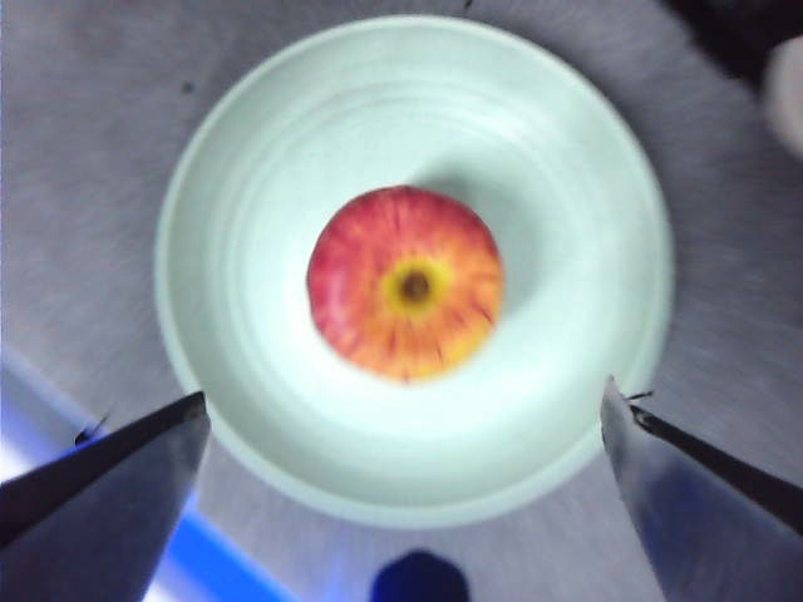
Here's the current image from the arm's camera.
fingertip move to the green plate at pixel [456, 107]	right 0.7 inches; up 2.4 inches; forward 4.9 inches
gripper advance needed to reach the apple	2.2 inches
required vertical fingertip shift to the apple, wrist frame	up 0.6 inches
